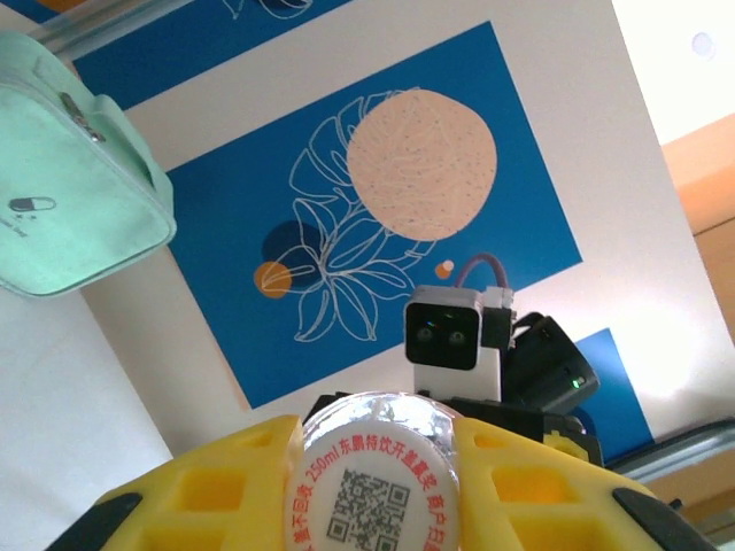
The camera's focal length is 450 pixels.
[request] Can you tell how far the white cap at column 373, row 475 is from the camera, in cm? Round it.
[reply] It's 7 centimetres away.
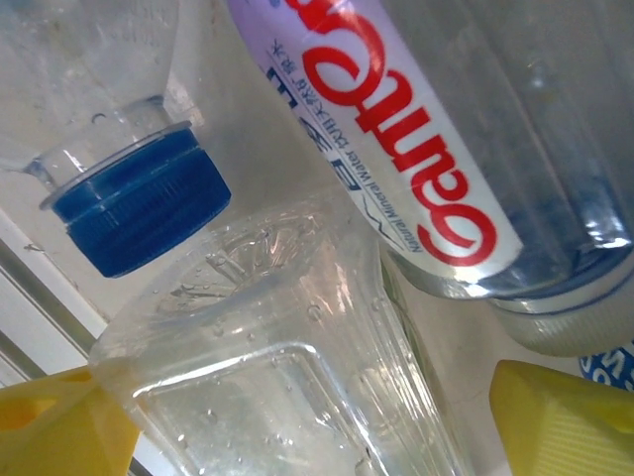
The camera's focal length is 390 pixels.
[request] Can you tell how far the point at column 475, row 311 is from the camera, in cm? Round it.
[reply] It's 12 centimetres away.
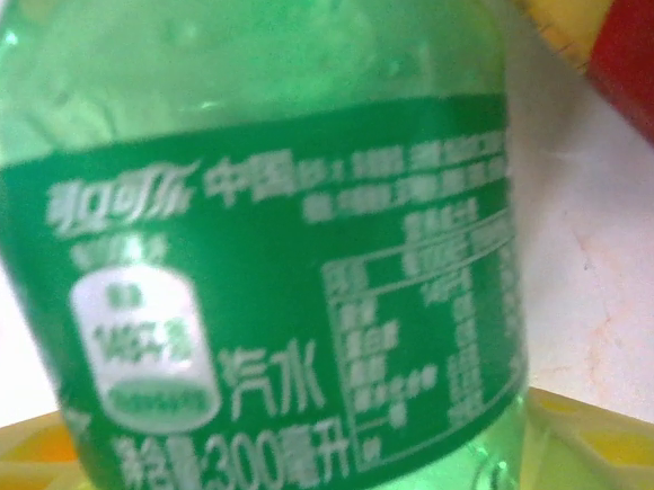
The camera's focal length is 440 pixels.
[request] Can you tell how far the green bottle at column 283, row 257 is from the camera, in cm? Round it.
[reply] It's 5 centimetres away.
